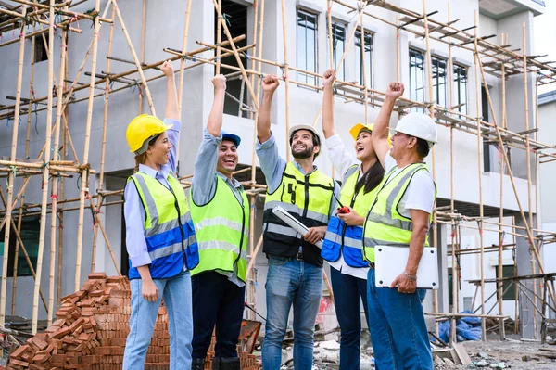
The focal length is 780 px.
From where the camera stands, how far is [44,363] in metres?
7.56

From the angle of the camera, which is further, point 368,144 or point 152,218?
point 368,144

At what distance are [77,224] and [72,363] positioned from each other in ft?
23.4

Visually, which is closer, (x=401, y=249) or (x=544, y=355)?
(x=401, y=249)

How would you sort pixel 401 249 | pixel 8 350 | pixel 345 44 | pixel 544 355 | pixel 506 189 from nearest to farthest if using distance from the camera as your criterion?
pixel 401 249 < pixel 8 350 < pixel 544 355 < pixel 345 44 < pixel 506 189

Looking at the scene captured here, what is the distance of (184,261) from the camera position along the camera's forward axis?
4.91 meters

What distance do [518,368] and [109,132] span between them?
8.17 m

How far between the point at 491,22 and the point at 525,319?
315 inches

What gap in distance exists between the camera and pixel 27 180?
12969mm

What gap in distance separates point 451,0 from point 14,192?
1102 centimetres

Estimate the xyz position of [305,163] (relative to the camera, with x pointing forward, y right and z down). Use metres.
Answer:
(6.06, 0.21, -0.17)

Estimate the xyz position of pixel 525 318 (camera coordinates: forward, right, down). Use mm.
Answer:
(19391, 6167, 3320)

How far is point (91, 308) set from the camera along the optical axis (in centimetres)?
817

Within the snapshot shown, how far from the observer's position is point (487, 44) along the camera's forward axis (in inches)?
730

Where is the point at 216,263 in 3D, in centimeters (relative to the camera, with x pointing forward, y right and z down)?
(547, -43, 55)

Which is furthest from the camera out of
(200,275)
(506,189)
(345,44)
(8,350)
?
(506,189)

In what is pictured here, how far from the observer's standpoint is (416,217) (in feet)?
14.9

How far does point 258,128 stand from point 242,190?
1.63ft

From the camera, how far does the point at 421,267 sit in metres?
4.58

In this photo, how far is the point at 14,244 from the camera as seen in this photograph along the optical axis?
1588cm

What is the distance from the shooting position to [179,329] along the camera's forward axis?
4828mm

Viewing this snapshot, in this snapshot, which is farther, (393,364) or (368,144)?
(368,144)

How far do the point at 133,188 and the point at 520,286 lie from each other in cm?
1597
